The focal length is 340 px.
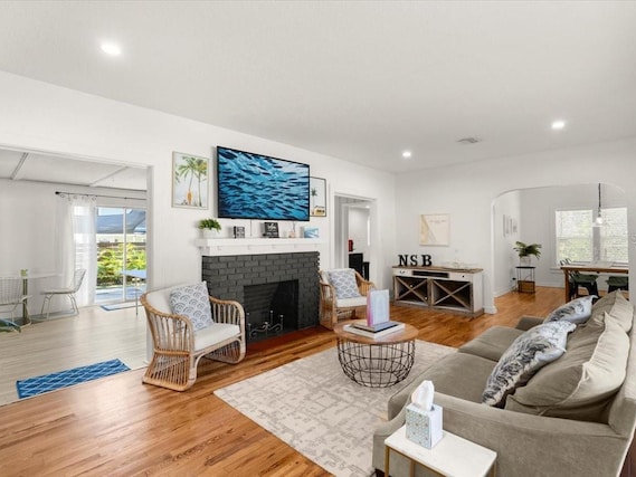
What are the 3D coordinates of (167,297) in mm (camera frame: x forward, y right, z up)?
(3412, -1493, -588)

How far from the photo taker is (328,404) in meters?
2.66

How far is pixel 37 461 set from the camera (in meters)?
2.09

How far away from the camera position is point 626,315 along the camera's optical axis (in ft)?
6.93

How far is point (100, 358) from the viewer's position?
12.7 feet

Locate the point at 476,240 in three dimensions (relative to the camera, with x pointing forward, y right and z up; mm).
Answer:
(5898, 2823, -39)

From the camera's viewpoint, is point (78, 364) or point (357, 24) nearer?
point (357, 24)

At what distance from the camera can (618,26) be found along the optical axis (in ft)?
6.75

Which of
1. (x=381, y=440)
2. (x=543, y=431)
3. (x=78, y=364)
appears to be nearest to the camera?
(x=543, y=431)

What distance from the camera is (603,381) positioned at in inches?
47.6

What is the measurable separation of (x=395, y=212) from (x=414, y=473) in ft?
19.3

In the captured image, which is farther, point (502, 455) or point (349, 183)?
point (349, 183)

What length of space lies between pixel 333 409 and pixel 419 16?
2.75 metres

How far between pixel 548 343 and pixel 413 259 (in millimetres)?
4935

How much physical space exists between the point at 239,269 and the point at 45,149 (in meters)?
2.13

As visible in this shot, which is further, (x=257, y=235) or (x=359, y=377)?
(x=257, y=235)

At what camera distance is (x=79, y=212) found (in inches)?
264

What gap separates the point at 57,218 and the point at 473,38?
7.22 m

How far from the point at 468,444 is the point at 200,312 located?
9.00 feet

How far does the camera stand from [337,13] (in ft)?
6.55

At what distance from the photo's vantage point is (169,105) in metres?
3.45

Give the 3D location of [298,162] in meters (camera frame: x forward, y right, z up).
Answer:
(4.99, -0.27, 1.12)

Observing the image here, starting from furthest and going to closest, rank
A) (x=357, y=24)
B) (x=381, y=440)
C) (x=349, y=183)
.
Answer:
(x=349, y=183) → (x=357, y=24) → (x=381, y=440)
